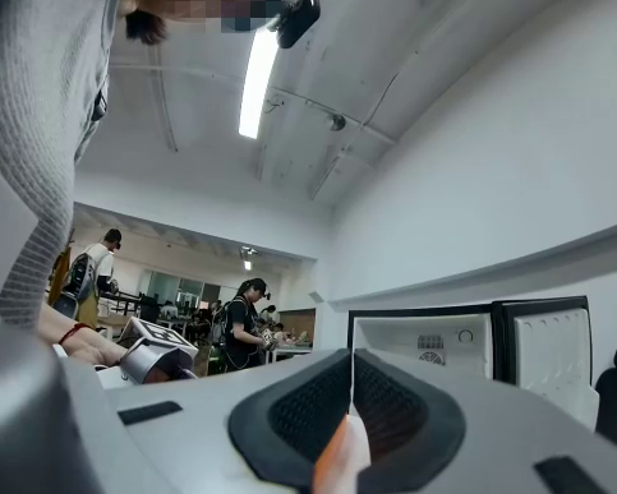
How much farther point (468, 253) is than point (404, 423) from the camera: 0.87m.
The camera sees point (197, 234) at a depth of 2.79m.
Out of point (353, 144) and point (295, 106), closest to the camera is point (295, 106).
